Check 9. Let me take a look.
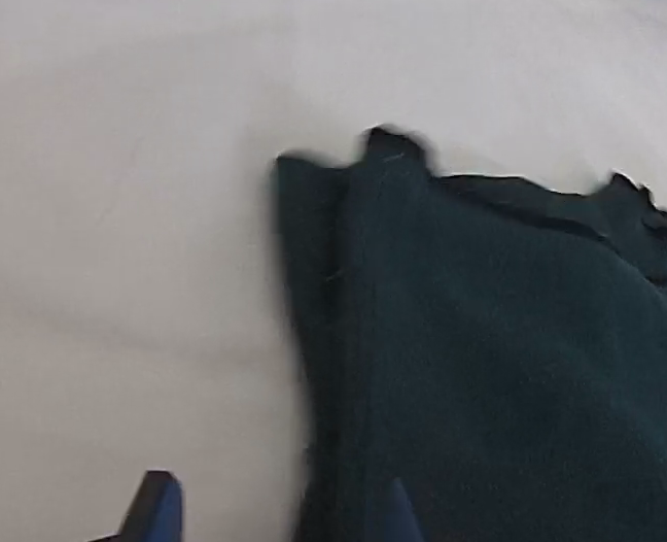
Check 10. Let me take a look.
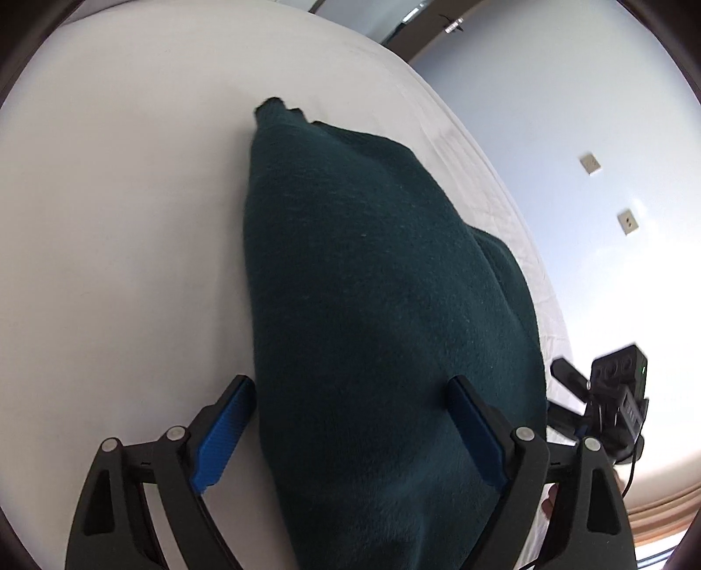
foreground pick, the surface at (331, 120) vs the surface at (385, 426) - the surface at (385, 426)
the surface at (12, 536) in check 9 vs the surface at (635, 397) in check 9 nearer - the surface at (12, 536) in check 9
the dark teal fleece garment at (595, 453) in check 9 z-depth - 175 mm
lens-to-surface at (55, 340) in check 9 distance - 164 mm
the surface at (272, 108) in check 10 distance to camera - 140 mm
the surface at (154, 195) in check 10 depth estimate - 102 mm
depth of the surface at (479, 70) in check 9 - 377 mm
